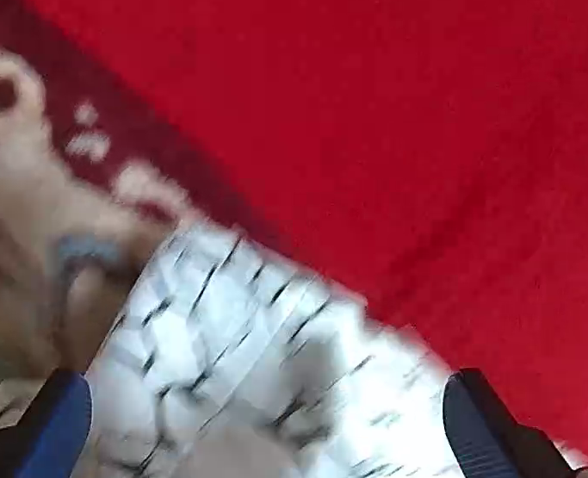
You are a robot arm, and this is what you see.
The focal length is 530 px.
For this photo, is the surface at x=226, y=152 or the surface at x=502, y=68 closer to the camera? surface at x=226, y=152
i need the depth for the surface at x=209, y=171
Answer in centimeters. 28.4
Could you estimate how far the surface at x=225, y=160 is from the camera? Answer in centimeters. 31.4
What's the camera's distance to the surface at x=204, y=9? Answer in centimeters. 32.0
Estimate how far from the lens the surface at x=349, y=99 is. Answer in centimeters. 35.6
